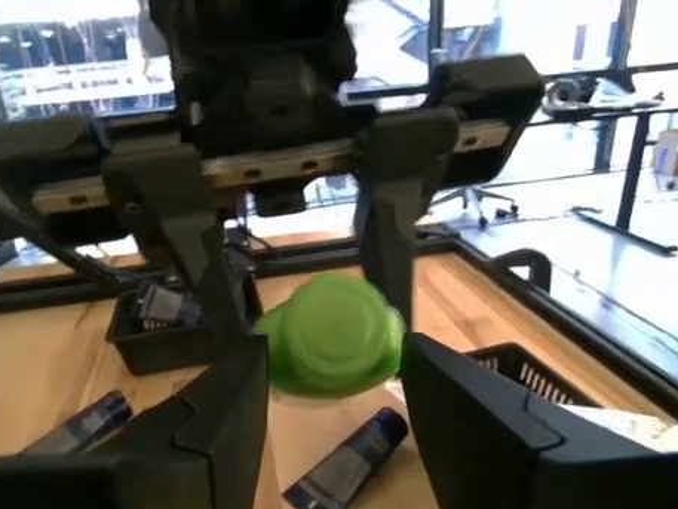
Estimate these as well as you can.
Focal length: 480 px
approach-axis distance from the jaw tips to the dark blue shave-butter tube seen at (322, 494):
159 mm
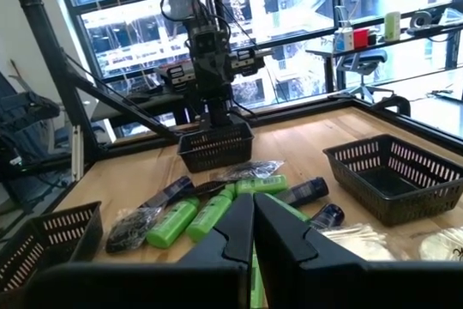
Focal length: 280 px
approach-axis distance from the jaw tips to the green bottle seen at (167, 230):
217 mm
